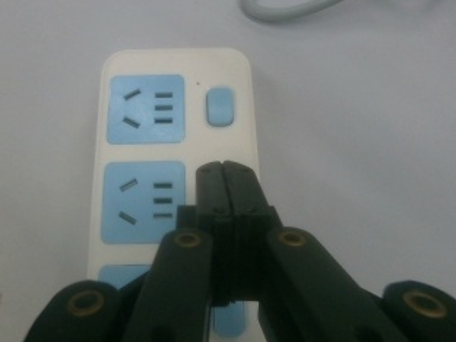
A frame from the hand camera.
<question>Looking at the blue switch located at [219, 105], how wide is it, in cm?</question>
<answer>1.2</answer>
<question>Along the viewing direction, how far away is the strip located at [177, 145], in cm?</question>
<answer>13.7</answer>
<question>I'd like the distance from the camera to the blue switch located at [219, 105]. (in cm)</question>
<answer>14.2</answer>
